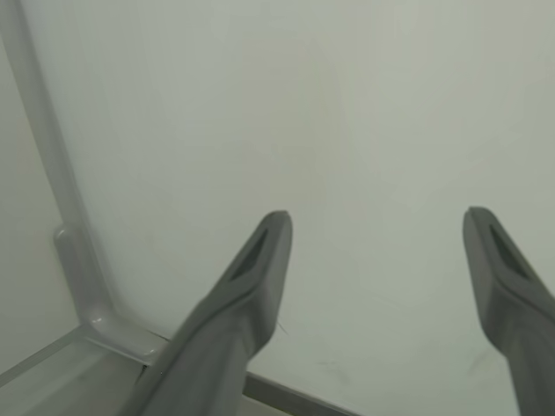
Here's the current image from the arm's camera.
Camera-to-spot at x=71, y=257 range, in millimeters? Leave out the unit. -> 724
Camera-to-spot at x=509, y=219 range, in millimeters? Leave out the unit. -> 353
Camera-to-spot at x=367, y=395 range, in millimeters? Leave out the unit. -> 548
